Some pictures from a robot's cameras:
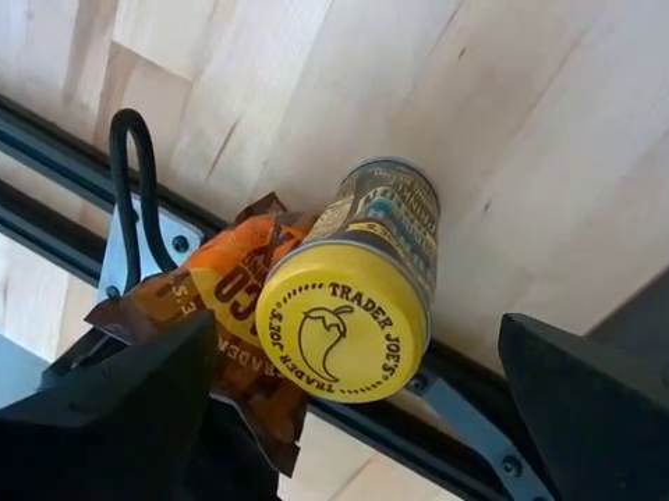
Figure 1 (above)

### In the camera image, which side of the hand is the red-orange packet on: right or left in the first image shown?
left

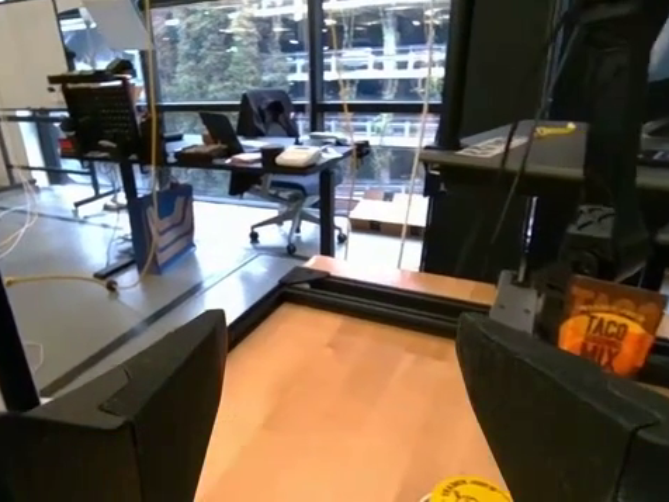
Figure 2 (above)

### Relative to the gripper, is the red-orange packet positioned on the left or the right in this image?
right

